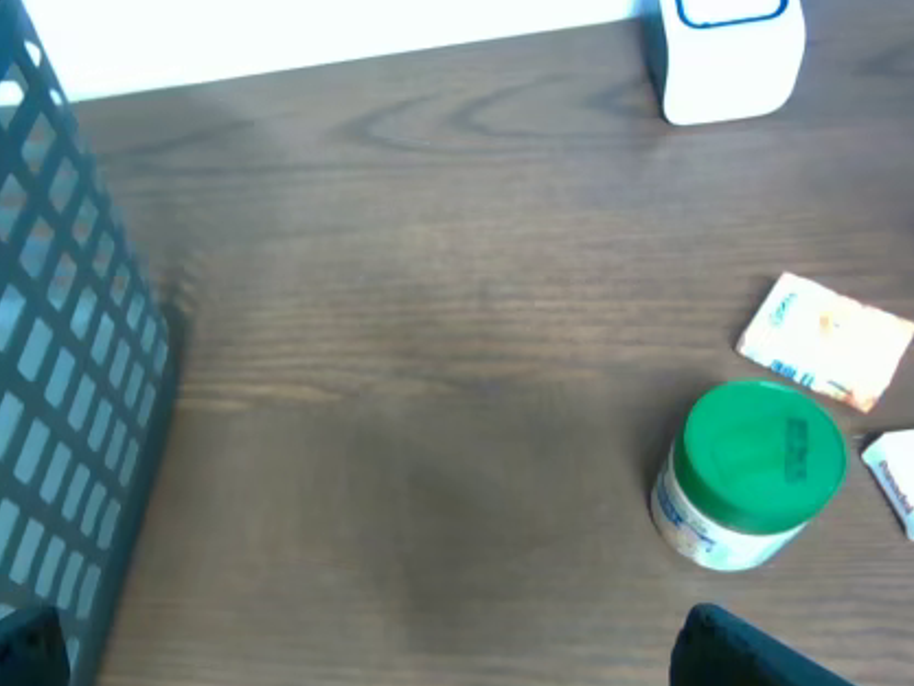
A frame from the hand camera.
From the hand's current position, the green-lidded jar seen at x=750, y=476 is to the right.
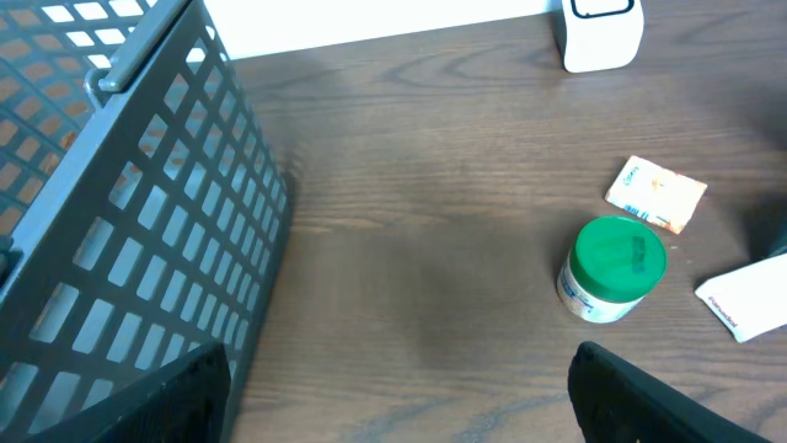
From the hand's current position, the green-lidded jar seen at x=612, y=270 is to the right.
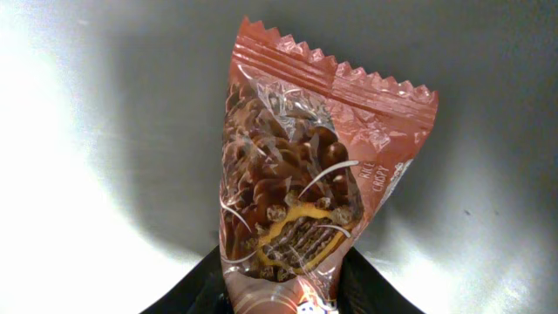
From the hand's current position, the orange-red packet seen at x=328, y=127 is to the right.
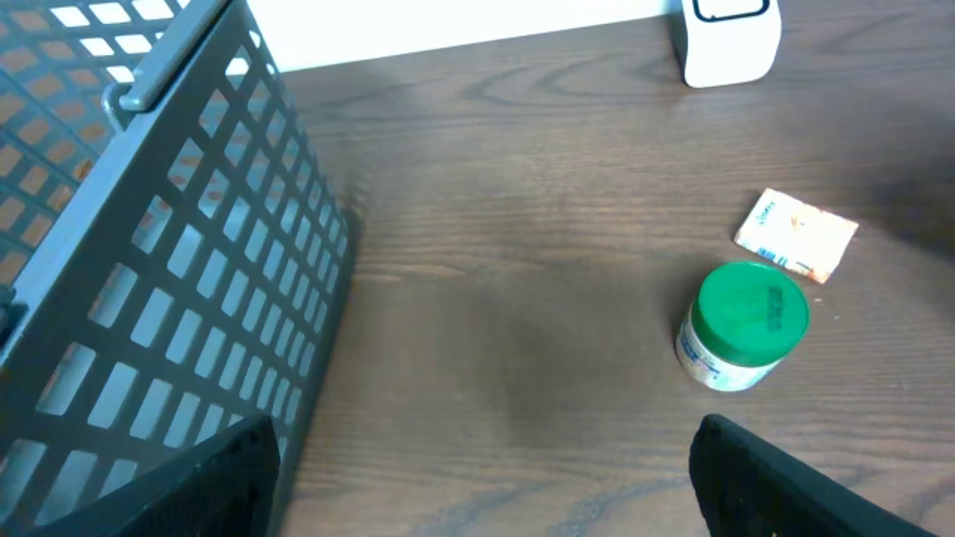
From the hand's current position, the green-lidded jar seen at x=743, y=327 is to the right.
